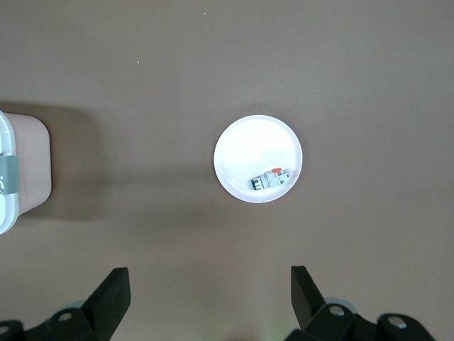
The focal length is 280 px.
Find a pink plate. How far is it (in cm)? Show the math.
Position in the image: (258, 158)
Edge pixels: (213, 159), (302, 159)
Apparent size = 302 - 213 = 89 px
True size ≈ 18.6 cm
Depth = focal length * true size / apparent size = 280 * 18.6 / 89 = 58.5 cm
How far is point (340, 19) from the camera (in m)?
0.54
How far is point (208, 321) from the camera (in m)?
0.65
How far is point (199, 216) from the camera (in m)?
0.61
